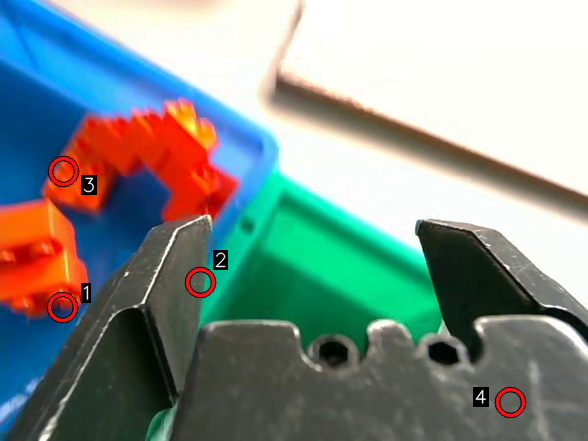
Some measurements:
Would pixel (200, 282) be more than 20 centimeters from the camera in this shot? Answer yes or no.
no
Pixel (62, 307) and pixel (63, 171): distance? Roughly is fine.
8 centimeters or so.
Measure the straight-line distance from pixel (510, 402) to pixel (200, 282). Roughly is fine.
Roughly 7 centimeters.
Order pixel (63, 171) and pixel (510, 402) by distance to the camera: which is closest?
Pixel (510, 402) is nearer the lens.
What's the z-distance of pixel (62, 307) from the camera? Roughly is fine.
Estimated at 18 centimeters.
